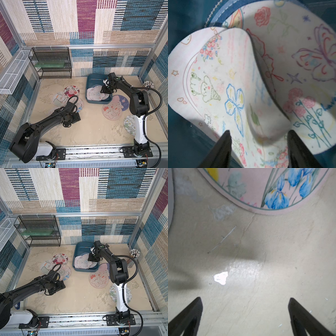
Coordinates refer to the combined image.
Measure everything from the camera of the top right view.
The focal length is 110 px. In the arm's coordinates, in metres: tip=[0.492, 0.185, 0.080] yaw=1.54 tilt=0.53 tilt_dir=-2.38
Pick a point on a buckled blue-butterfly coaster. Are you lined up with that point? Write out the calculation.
Buckled blue-butterfly coaster: at (222, 73)
Where the gripper would land: (273, 116)
Error right in the picture: about -0.070 m
Error up in the picture: about 0.047 m
Picture right, in the arm's axes = (cos(yaw), sin(yaw)) = (cos(1.54), sin(1.54)) = (0.031, 1.000)
Picture up, in the arm's axes = (-sin(yaw), cos(yaw)) = (-1.000, 0.031)
Move = error right * picture right + error up * picture up = -0.070 * (0.031, 1.000) + 0.047 * (-1.000, 0.031) = (-0.049, -0.069) m
Goal = tip + move = (0.492, 0.185) + (-0.049, -0.069) = (0.443, 0.116) m
Length of the move = sqrt((-0.049)^2 + (-0.069)^2) = 0.085 m
Lined up (within 0.02 m)? 0.085 >= 0.02, so no
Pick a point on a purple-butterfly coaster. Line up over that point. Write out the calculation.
Purple-butterfly coaster: at (316, 59)
Where the gripper would land: (273, 116)
Error right in the picture: about 0.043 m
Error up in the picture: about 0.064 m
Picture right, in the arm's axes = (cos(yaw), sin(yaw)) = (cos(1.54), sin(1.54)) = (0.031, 1.000)
Picture up, in the arm's axes = (-sin(yaw), cos(yaw)) = (-1.000, 0.031)
Move = error right * picture right + error up * picture up = 0.043 * (0.031, 1.000) + 0.064 * (-1.000, 0.031) = (-0.063, 0.045) m
Goal = tip + move = (0.492, 0.185) + (-0.063, 0.045) = (0.429, 0.230) m
Length of the move = sqrt((-0.063)^2 + 0.045^2) = 0.077 m
Lined up before the move (within 0.02 m)? 0.077 >= 0.02, so no
